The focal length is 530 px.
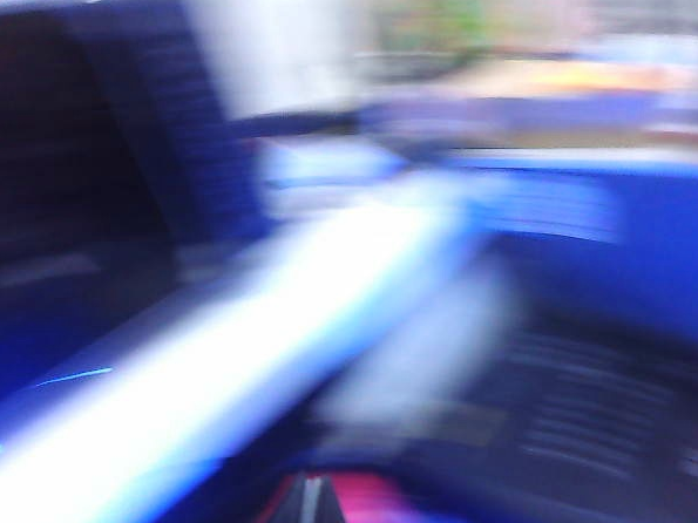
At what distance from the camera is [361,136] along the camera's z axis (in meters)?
0.78

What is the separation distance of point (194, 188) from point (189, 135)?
0.150ft

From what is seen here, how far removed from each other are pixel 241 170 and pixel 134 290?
0.468 feet

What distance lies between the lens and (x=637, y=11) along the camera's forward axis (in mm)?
853

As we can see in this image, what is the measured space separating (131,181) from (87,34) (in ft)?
0.36

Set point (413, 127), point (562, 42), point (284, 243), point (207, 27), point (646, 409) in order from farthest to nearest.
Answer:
point (562, 42), point (413, 127), point (284, 243), point (207, 27), point (646, 409)

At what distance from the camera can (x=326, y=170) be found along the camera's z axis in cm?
66.2

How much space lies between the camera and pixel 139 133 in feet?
1.42

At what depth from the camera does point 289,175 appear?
0.67m

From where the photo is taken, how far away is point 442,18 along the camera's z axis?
95.0 cm

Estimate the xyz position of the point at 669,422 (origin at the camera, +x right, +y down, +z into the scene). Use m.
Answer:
(0.234, 0.118, 0.383)

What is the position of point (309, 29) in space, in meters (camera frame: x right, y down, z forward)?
(-0.081, -0.476, 1.109)

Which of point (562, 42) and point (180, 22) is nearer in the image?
point (180, 22)

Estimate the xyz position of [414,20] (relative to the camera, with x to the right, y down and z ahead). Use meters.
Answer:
(0.120, -0.438, 0.978)

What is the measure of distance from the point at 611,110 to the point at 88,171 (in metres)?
0.59

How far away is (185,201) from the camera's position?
1.561 ft

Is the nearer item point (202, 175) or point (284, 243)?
point (202, 175)

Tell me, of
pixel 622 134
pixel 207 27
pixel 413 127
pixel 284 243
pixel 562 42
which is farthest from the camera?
pixel 562 42

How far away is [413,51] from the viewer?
3.287 ft

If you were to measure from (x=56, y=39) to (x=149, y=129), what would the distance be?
8.5 cm

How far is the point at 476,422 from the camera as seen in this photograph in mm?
416

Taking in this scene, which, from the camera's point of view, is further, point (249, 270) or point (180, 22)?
point (249, 270)

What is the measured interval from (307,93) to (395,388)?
83.0cm
